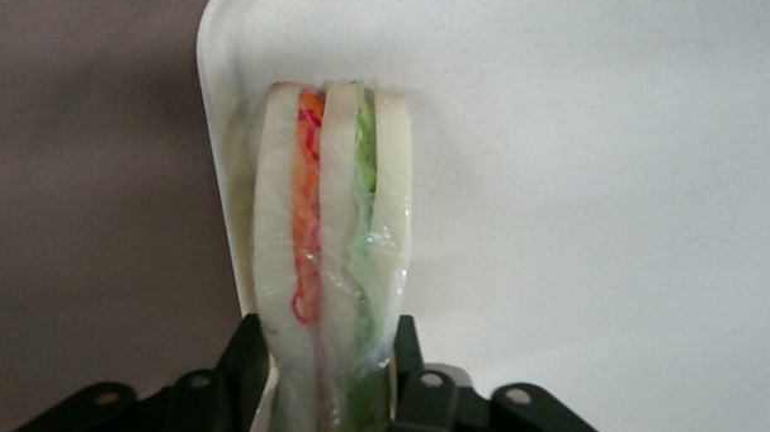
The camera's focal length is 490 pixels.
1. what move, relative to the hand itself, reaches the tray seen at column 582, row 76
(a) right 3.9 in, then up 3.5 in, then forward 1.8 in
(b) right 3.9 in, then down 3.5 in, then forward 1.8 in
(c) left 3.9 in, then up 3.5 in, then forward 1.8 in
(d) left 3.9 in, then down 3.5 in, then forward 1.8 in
a
